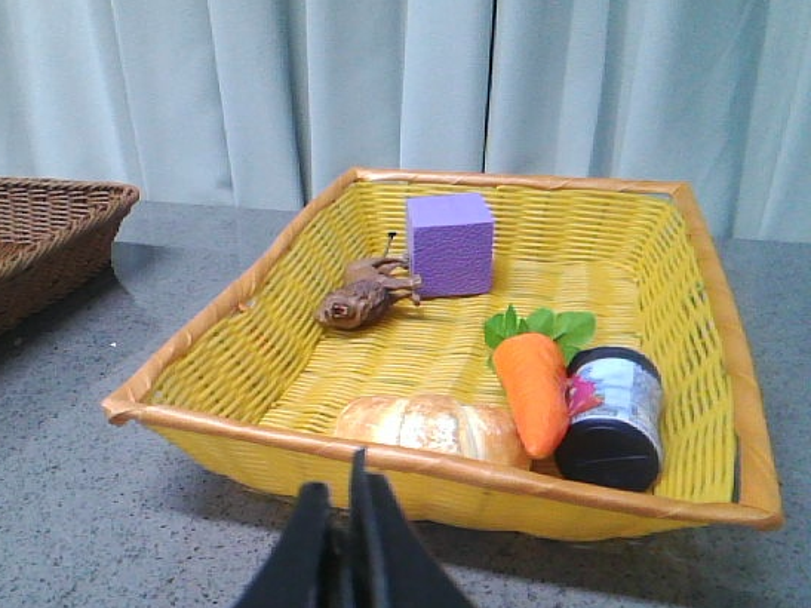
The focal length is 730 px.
If the brown toy animal tows the toy carrot behind it, which way is the pair heading in the image, left or right?
left
Which is nearer to bumping into the top border of the picture: the purple cube at (448, 245) or the dark jar?
the purple cube
If x-coordinates increased from the right edge toward the left edge, would the dark jar have a lower x-coordinate than the brown toy animal?
yes
If a scanner read this picture from top to bottom, which of the brown toy animal or the toy carrot would get scanned first?
the brown toy animal
If the arm drove the camera straight at either of the dark jar or the purple cube at (448, 245) at the same speed, which would leave less time to stop before impact?
the dark jar
Suppose each object is pasted where the other one was. Is the purple cube at (448, 245) now to the right or left of the dark jar?
right
